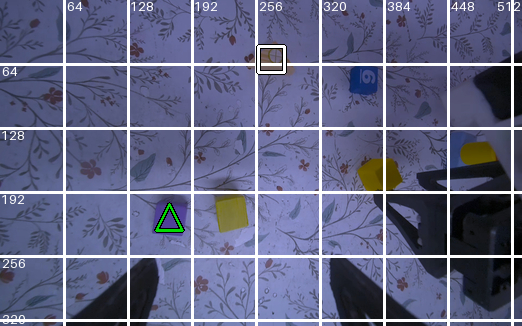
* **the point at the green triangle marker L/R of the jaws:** Left
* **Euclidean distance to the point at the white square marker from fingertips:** 20.3 centimeters
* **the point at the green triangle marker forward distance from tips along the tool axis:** 8.4 centimeters
